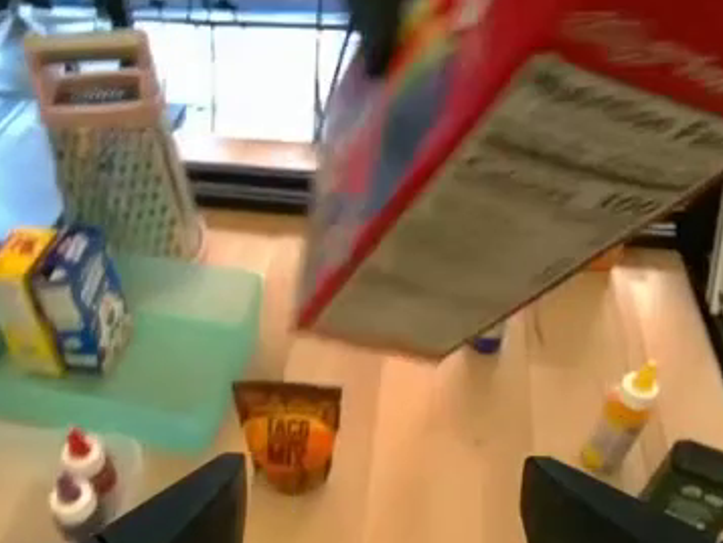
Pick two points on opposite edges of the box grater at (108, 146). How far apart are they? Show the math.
True size ≈ 11.1 cm
Edge pixels: (56, 159), (168, 133)
Size in pixels = √((168 - 56)² + (159 - 133)²) = 115 px
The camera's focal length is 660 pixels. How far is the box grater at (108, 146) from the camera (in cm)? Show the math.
Distance from the camera = focal length · true size / size in pixels = 660 · 11.1 / 115 = 63.7 cm
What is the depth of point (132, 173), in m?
0.659
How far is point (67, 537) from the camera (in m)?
0.447
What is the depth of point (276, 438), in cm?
50.4
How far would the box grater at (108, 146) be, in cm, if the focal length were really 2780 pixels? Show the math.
Distance from the camera = focal length · true size / size in pixels = 2780 · 11.1 / 115 = 268.3 cm
